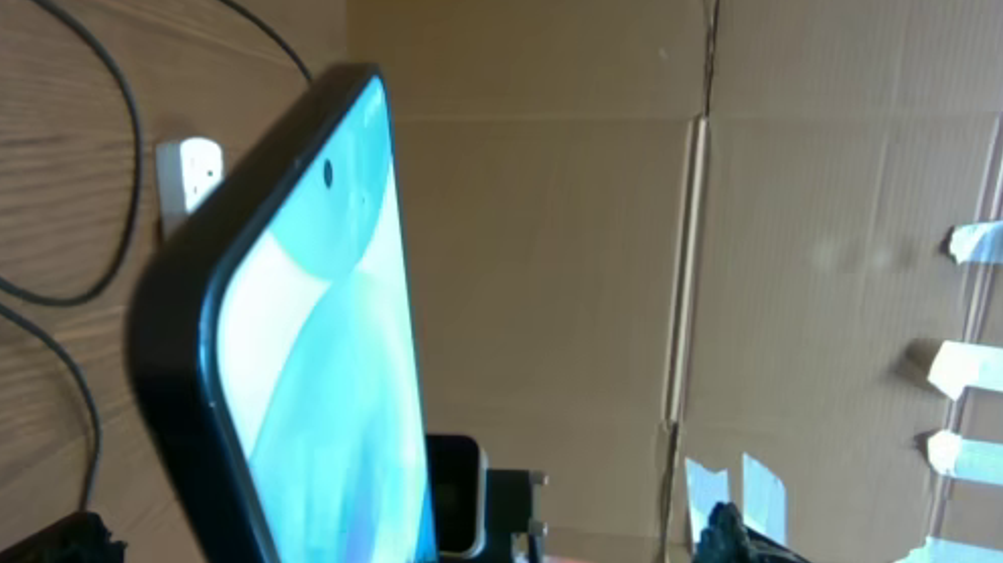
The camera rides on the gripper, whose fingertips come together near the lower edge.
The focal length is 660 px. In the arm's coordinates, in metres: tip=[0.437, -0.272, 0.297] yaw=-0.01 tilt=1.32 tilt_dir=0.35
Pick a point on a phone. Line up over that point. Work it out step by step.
Phone: pixel (270, 314)
Going straight down, the gripper lands at: (355, 541)
Gap right in the image: about -0.030 m
Gap up in the image: about 0.037 m
Image right, in the arm's axes = (cos(yaw), sin(yaw)) = (cos(-0.01), sin(-0.01)) = (1.000, -0.010)
Image up, in the arm's axes = (-sin(yaw), cos(yaw)) = (0.010, 1.000)
Move = gap right * image right + gap up * image up = -0.030 * (1.000, -0.010) + 0.037 * (0.010, 1.000) = (-0.030, 0.037) m
Target = tip + move = (0.437, -0.272) + (-0.030, 0.037) = (0.407, -0.235) m
Length of the move = sqrt((-0.030)^2 + 0.037^2) = 0.048 m
Already lined up (within 0.02 m)? 0.048 >= 0.02, so no
